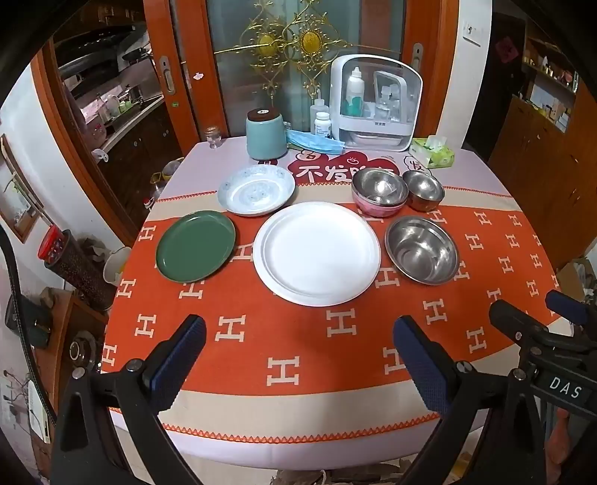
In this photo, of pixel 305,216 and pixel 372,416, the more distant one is pixel 305,216.
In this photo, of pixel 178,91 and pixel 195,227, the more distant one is pixel 178,91.
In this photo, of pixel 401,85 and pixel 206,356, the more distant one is pixel 401,85.
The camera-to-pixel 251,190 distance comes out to 516 mm.
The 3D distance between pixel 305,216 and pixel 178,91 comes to 659 mm.
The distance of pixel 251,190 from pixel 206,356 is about 370 mm.
